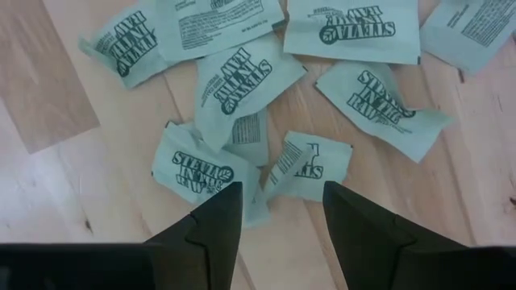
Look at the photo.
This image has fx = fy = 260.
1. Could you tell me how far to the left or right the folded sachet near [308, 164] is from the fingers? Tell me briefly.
Estimate: 15 mm to the right.
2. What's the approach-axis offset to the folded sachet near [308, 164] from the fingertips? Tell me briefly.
28 mm ahead.
